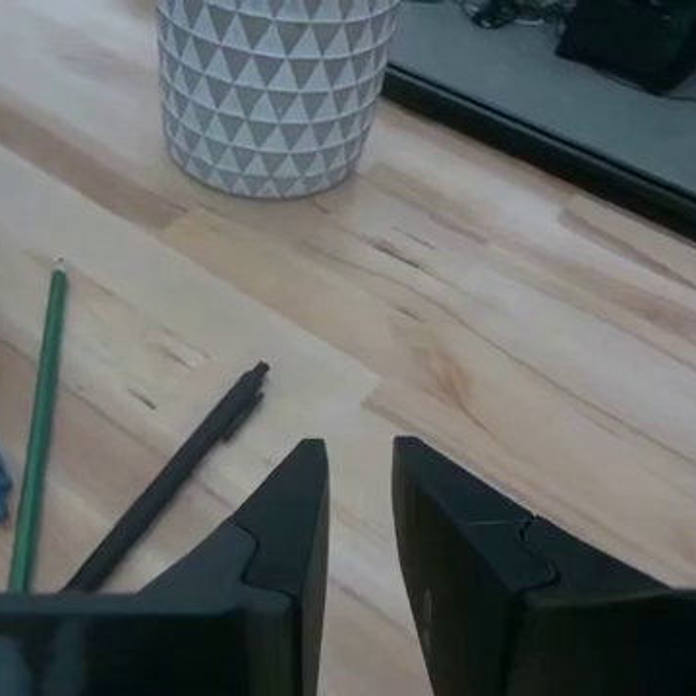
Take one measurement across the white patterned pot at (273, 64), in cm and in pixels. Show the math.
Real span ≈ 12.1 cm
Edge pixels: (163, 99), (376, 99)
Span in pixels = 376 - 163 = 213 px
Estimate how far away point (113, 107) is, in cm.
42.8
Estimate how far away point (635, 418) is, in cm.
30.7
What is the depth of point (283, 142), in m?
0.35
